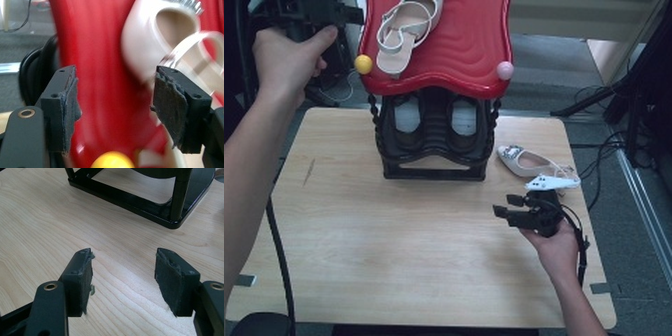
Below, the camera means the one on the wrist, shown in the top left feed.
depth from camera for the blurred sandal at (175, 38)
About 0.264m
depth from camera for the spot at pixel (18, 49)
About 1.398m
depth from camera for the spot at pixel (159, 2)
About 0.232m
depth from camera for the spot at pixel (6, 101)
About 1.116m
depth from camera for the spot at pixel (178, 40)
About 0.265m
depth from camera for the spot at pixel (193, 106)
About 0.077m
